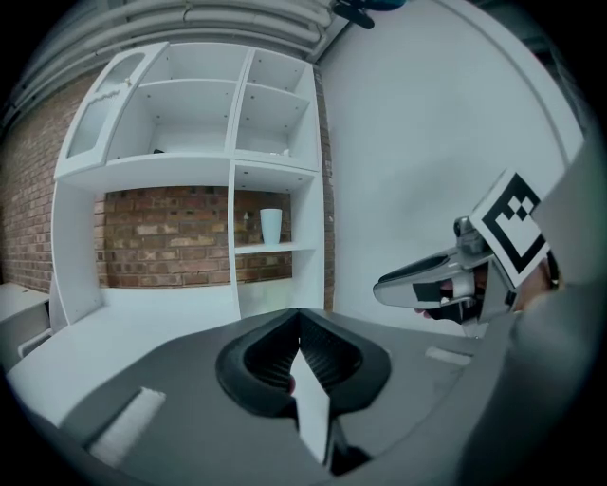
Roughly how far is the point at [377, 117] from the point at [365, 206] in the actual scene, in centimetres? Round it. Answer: 48 centimetres
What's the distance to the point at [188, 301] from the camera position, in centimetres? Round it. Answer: 48 centimetres
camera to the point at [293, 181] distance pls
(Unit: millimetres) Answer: 515 millimetres
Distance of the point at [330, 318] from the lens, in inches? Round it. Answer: 3 inches
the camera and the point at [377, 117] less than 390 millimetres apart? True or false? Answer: False
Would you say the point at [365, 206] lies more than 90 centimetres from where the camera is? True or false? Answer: False
